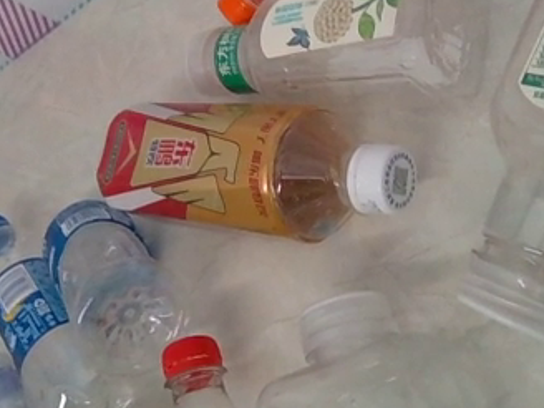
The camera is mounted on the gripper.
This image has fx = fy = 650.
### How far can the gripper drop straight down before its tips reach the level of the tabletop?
The tool tip's height over the tabletop is 201 mm.

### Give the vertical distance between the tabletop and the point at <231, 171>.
The point at <231, 171> is 65 mm above the tabletop.

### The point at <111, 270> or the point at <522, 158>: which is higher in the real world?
The one that's higher is the point at <111, 270>.

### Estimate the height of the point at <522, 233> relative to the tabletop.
The point at <522, 233> is 43 mm above the tabletop.

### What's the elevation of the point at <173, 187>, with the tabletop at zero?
Measured up from the tabletop, the point at <173, 187> is at 63 mm.

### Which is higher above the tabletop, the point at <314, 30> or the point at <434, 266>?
The one that's higher is the point at <314, 30>.

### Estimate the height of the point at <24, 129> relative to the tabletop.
Measured up from the tabletop, the point at <24, 129> is at 0 mm.

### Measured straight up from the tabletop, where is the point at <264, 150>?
The point at <264, 150> is 65 mm above the tabletop.

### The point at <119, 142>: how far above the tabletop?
The point at <119, 142> is 65 mm above the tabletop.

